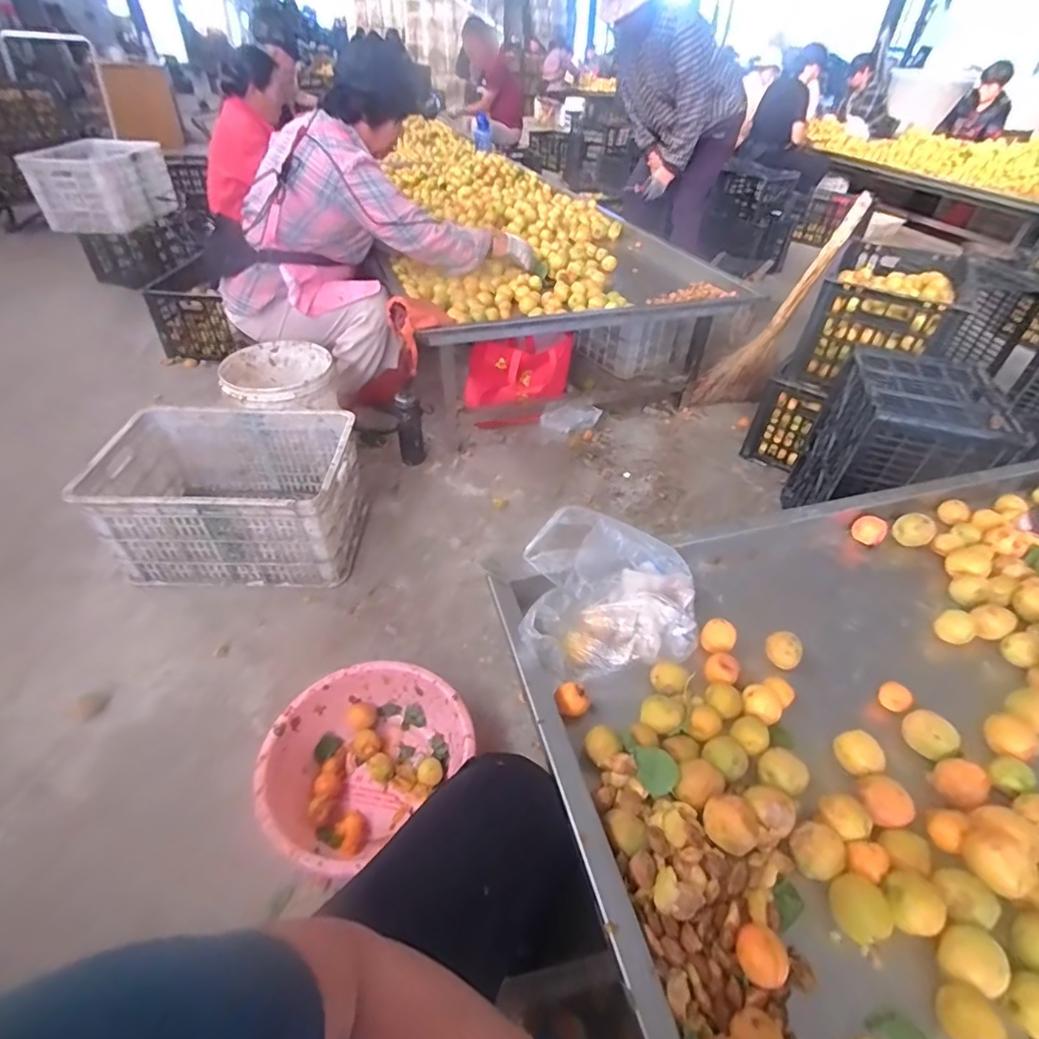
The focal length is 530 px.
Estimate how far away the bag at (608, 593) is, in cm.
68.1
